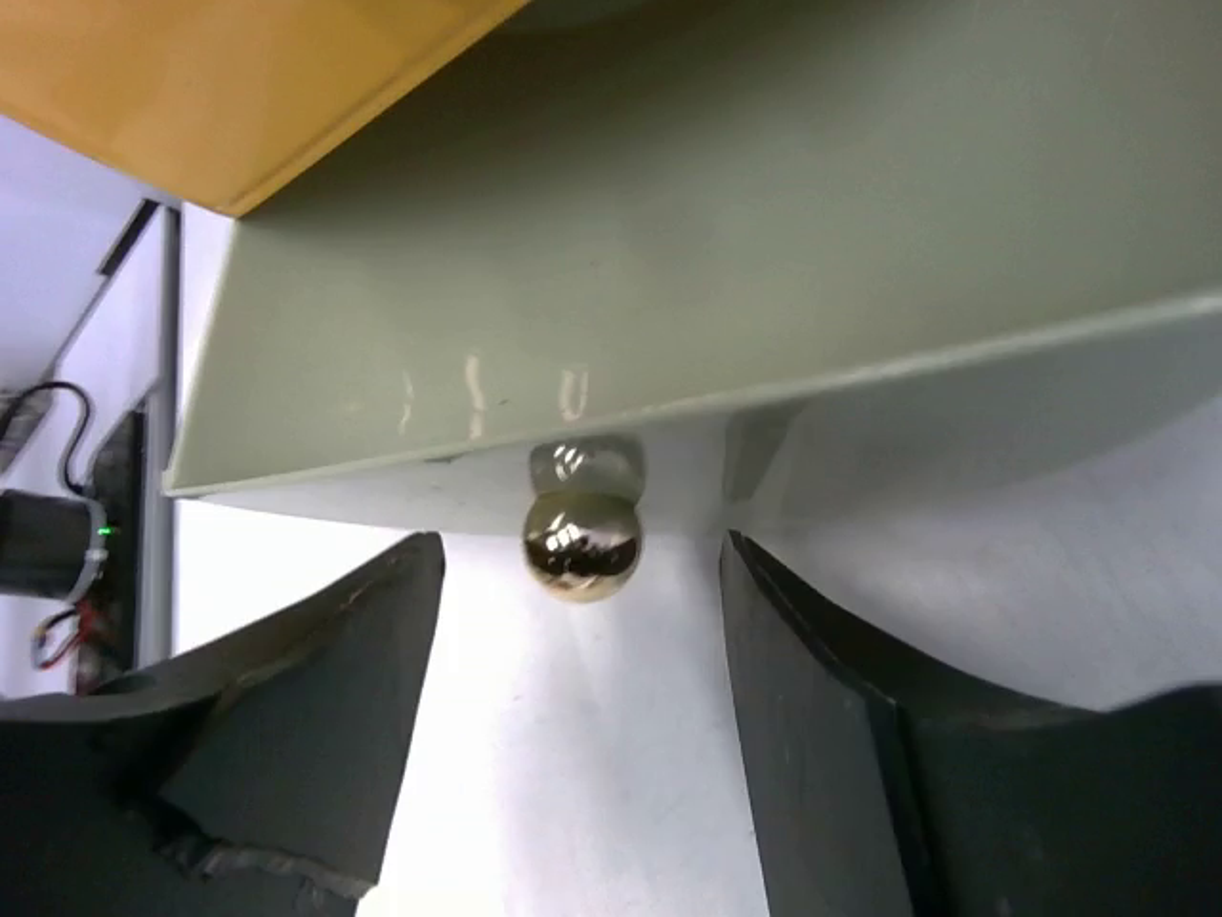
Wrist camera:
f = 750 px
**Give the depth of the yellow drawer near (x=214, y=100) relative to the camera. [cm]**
Somewhere near 16 cm.

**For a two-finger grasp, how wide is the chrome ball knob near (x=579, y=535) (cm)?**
That'd be about 2 cm.

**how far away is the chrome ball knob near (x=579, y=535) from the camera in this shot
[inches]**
It's about 5 in away.

